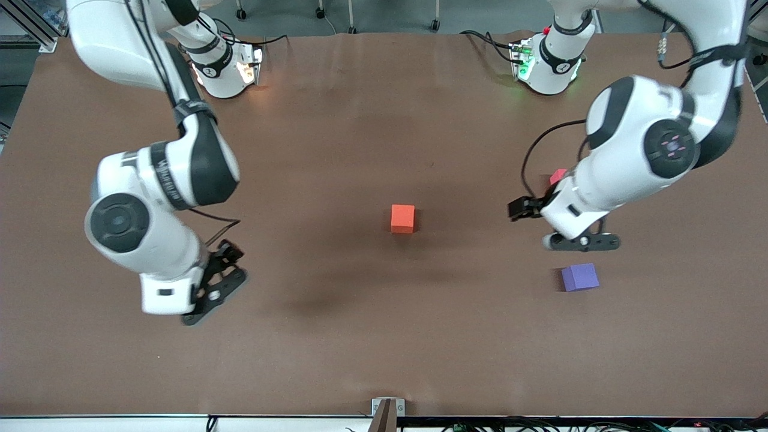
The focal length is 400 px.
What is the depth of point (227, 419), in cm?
96.6
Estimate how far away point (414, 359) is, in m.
1.004
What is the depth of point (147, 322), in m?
1.045
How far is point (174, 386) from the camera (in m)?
0.989
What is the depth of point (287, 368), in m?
1.002
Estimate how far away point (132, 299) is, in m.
1.068
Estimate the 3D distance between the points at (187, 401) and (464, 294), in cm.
74.7
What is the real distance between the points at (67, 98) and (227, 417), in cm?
114.9
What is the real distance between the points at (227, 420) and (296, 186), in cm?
63.7
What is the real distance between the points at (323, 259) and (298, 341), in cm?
22.6
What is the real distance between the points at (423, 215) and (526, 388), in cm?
52.0
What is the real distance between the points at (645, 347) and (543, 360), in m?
0.259
